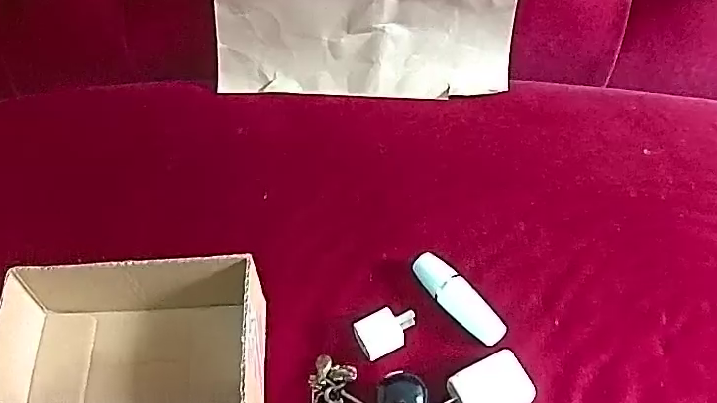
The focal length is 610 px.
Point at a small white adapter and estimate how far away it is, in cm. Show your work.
Location: (379, 333)
Opposite edges: (359, 344), (414, 316)
Size in the image = √((414 - 359)² + (344 - 316)²) = 62 px
Physical size ≈ 4.7 cm
Distance = focal length × physical size / size in the image = 610 × 4.7 / 62 = 46.2 cm
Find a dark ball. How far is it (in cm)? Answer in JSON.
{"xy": [402, 400], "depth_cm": 41.1}
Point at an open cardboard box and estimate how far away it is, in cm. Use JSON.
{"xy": [125, 351], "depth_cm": 43.5}
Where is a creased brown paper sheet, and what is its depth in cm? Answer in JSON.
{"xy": [372, 9], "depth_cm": 57.2}
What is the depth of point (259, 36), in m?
0.579
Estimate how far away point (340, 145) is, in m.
0.566
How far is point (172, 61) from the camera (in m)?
0.607
